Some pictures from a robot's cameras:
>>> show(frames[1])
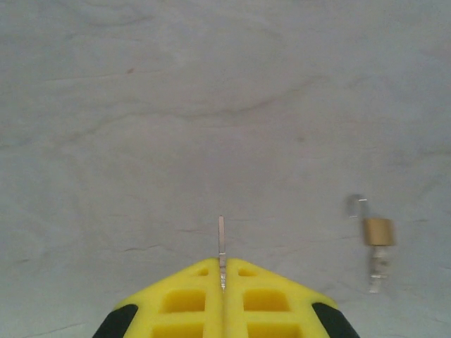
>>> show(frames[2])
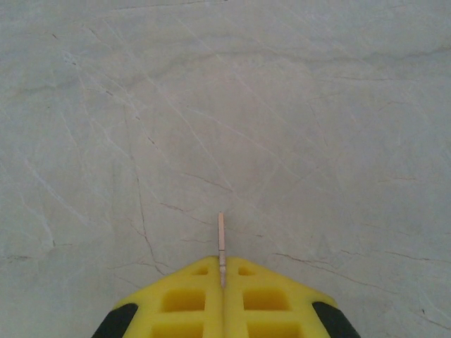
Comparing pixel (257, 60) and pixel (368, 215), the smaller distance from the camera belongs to pixel (368, 215).
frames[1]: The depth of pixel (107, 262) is 0.20m.
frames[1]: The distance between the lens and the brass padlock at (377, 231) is 0.26m.
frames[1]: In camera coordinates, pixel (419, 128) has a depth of 0.33m.
